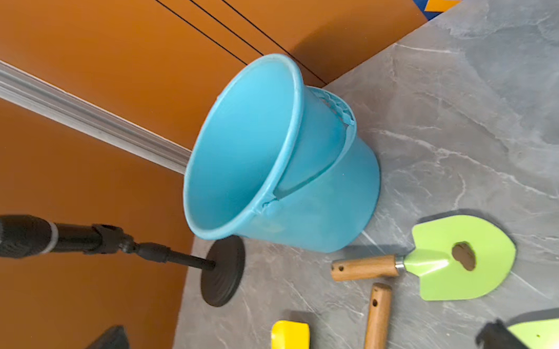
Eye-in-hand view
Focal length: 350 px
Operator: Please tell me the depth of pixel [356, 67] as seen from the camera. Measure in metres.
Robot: 0.565
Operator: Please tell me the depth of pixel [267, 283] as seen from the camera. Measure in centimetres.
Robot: 55.3
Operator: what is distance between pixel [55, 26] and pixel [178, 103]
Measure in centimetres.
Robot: 22.7
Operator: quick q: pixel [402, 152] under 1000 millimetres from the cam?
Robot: Yes
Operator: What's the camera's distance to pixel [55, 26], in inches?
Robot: 22.8
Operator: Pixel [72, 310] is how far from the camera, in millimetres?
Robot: 665
